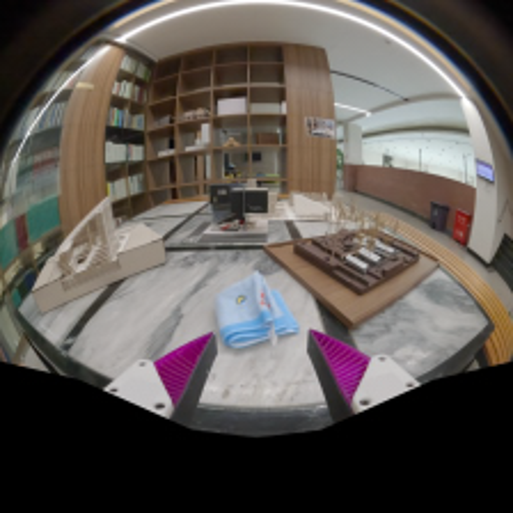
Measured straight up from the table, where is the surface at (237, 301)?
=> It's 4.2 cm up.
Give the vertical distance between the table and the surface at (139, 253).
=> Its height is 6.2 cm.
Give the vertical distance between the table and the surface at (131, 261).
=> Its height is 4.5 cm.
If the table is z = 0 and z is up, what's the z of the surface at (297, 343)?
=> It's 0.0 cm up.
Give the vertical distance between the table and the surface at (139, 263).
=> Its height is 3.0 cm.
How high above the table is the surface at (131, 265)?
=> Its height is 3.3 cm.
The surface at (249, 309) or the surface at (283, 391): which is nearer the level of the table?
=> The surface at (283, 391) is lower.
